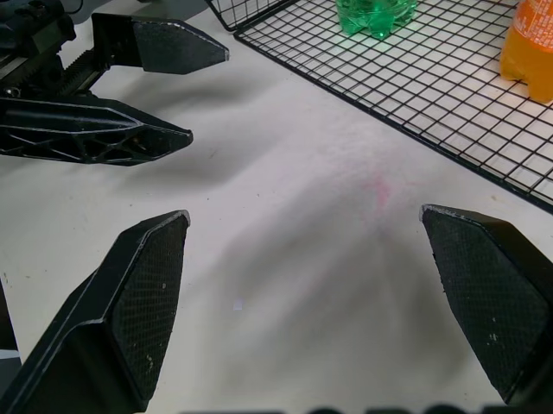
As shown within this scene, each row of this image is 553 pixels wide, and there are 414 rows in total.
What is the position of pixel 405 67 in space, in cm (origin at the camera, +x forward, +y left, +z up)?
(23.9, -9.5, 9.8)

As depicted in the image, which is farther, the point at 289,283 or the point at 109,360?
the point at 289,283

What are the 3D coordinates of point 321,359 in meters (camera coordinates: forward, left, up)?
(0.134, -0.020, -0.061)

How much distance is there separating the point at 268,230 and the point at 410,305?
7.5 centimetres

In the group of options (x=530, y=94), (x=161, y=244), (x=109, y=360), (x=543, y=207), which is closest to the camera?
(x=109, y=360)

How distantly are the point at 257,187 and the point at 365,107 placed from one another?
0.091m

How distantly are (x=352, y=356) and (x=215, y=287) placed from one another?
0.068 metres

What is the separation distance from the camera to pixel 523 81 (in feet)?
0.683

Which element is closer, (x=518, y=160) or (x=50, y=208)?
(x=518, y=160)

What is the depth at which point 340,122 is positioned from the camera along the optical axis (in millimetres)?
217

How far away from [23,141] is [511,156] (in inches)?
8.82

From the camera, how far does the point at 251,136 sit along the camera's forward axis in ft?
0.732

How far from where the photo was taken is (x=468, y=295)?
0.263 ft

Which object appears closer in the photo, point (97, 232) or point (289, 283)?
point (289, 283)

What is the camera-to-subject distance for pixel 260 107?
23.9 cm

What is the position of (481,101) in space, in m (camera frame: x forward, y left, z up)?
(0.207, -0.129, 0.064)

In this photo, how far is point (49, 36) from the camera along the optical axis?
0.147 meters

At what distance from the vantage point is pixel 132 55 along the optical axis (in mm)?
188

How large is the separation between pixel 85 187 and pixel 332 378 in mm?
190

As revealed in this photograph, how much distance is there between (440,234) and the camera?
9.3 cm

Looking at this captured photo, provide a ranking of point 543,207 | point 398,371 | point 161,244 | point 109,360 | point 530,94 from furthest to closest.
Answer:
point 530,94, point 543,207, point 398,371, point 161,244, point 109,360

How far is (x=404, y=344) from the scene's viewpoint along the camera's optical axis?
0.131m

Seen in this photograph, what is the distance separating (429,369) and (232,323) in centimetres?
8.0
